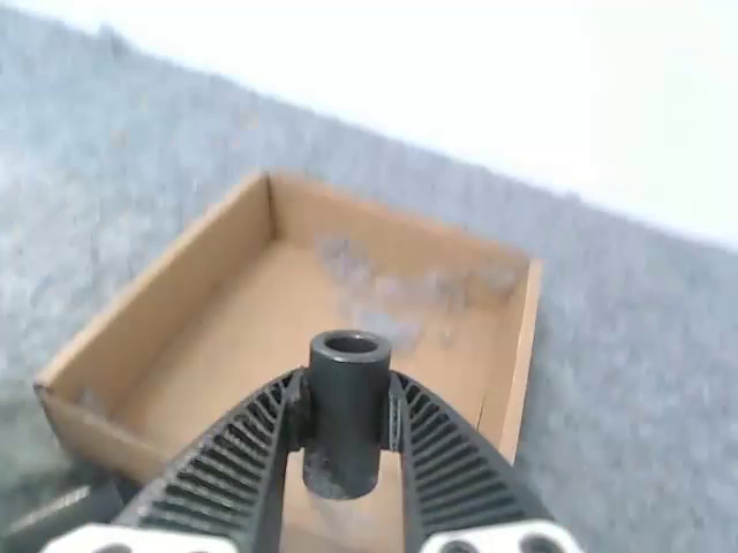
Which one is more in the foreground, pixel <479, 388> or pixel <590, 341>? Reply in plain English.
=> Of pixel <479, 388> and pixel <590, 341>, the lower depth value goes to pixel <479, 388>.
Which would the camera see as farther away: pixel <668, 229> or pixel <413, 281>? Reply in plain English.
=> In this photo, of pixel <668, 229> and pixel <413, 281>, the more distant one is pixel <668, 229>.
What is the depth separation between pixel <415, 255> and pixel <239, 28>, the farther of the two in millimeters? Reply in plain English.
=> Taking pixel <415, 255> as the reference, pixel <239, 28> is farther away by 139 millimetres.
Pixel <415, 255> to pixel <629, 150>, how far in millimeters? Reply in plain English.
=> The straight-line distance between pixel <415, 255> and pixel <629, 150> is 198 millimetres.
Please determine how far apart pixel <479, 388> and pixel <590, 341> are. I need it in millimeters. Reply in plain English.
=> Between pixel <479, 388> and pixel <590, 341>, the distance is 90 millimetres.
